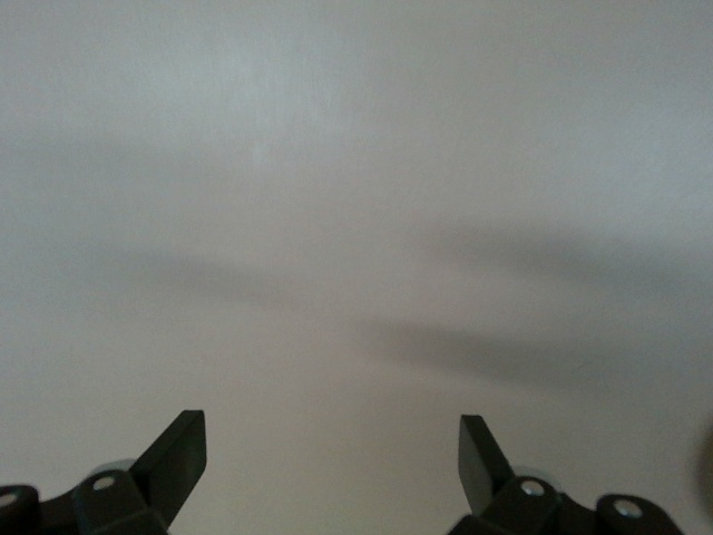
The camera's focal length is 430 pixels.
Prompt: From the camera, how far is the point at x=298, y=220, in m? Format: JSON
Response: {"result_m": 0.345}

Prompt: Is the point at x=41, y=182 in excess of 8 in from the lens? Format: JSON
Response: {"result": true}

